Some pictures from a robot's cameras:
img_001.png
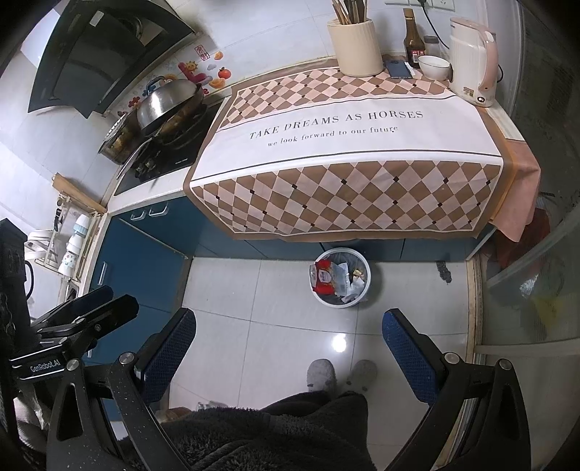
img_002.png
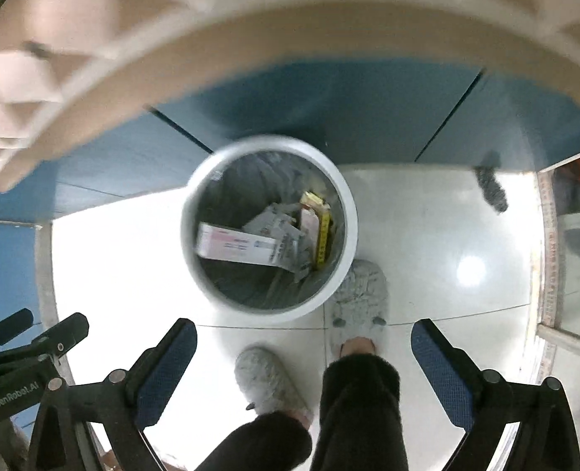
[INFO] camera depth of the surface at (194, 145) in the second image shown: 297mm.
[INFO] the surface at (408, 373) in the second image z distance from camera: 451mm.
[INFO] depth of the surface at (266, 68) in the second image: 154mm.
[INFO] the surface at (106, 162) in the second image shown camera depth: 292mm.
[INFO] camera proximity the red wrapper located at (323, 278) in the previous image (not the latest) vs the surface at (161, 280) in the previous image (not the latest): The red wrapper located at (323, 278) in the previous image (not the latest).
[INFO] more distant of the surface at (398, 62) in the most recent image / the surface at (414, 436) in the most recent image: The surface at (414, 436) in the most recent image.
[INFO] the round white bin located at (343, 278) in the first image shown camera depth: 924mm.
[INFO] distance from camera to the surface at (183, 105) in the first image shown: 589mm.
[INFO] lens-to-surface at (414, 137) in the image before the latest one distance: 379mm.
